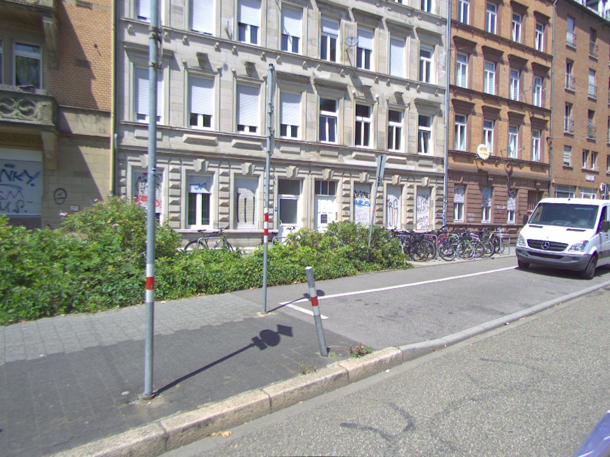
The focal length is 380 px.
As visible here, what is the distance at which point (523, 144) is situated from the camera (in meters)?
22.1

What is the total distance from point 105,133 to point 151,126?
11.9m

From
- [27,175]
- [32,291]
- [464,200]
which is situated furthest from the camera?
[464,200]

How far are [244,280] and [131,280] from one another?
2.05m

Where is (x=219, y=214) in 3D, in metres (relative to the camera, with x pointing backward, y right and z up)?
(-14.99, -3.37, 0.53)

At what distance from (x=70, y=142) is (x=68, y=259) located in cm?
817

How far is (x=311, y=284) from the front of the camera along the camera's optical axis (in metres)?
8.09

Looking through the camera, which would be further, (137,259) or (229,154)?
(229,154)

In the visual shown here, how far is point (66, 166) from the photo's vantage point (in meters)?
12.8

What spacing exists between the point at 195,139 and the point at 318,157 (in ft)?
17.1

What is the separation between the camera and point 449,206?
19674mm

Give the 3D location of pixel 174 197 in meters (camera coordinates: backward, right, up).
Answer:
(-14.31, -4.88, 1.14)

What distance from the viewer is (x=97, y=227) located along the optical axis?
27.7 feet

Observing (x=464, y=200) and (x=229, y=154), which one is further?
(x=464, y=200)

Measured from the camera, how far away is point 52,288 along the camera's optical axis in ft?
18.2

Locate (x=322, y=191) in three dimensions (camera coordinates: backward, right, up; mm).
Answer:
(-17051, 808, 1620)

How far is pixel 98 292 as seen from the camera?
606 centimetres

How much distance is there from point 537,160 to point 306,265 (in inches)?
780

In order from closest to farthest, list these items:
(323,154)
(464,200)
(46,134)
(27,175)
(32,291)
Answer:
(32,291) < (46,134) < (27,175) < (323,154) < (464,200)

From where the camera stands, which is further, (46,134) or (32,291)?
(46,134)

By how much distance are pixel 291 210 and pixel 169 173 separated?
5.26 meters

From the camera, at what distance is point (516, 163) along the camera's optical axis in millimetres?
21826

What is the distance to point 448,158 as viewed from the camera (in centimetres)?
1938
